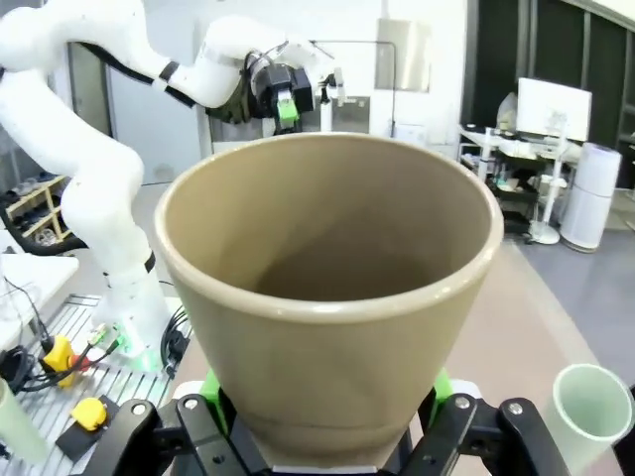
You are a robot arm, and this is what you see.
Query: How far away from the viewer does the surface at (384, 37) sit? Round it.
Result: 3.3 m
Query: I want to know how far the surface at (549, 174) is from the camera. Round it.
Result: 2.5 m
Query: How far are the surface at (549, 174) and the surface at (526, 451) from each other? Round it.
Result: 3.1 m
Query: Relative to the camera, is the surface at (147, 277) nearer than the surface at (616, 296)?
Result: Yep
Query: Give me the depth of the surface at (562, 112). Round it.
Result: 2.2 m
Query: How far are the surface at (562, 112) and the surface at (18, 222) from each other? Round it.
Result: 4.3 m
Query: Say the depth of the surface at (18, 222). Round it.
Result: 2.1 m
